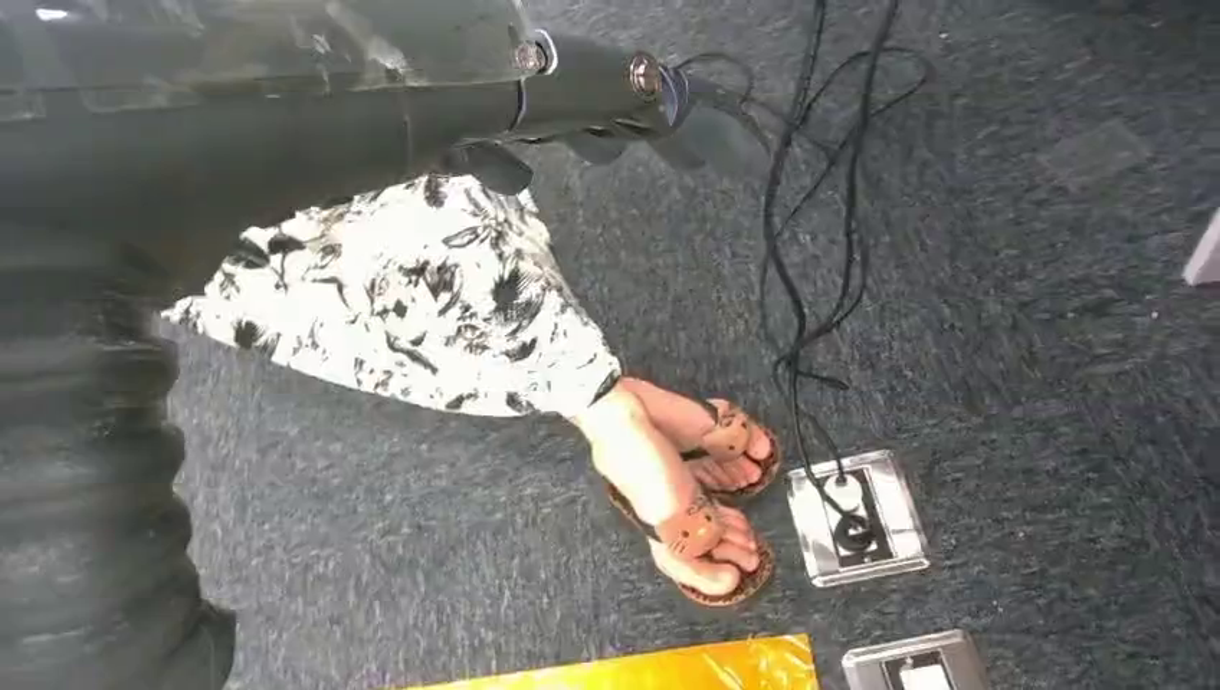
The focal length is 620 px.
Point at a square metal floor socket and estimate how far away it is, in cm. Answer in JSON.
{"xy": [934, 661], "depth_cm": 58.3}
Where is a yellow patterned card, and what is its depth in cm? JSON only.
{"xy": [764, 661], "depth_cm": 62.2}
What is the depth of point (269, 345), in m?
0.688
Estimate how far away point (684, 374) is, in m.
0.752
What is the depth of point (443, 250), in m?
0.562
